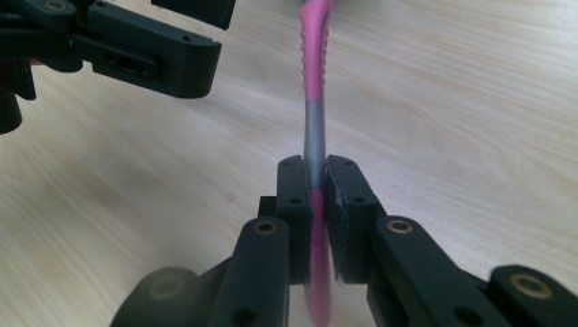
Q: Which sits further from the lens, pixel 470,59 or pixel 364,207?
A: It would be pixel 470,59.
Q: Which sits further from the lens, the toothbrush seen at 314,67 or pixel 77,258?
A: It would be pixel 77,258.
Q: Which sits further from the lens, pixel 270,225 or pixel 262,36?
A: It would be pixel 262,36.
